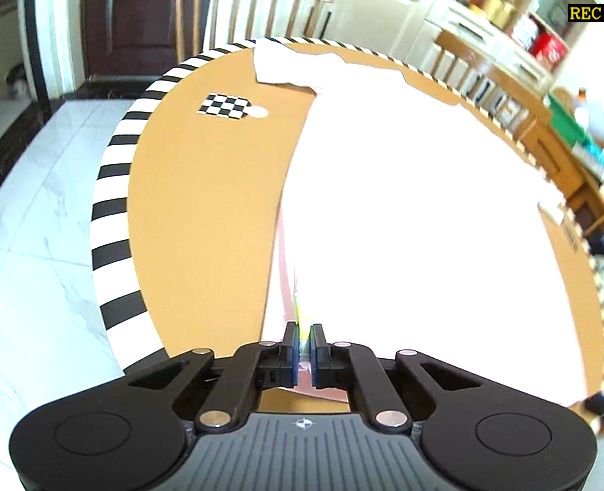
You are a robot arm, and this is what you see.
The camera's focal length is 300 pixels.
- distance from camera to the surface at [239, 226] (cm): 23.4
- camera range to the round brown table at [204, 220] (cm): 22.9
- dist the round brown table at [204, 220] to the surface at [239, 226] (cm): 2.8
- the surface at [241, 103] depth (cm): 33.0
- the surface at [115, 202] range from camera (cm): 21.1
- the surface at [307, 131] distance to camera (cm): 32.7
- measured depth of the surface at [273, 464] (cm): 4.5
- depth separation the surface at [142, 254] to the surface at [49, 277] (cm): 59.7
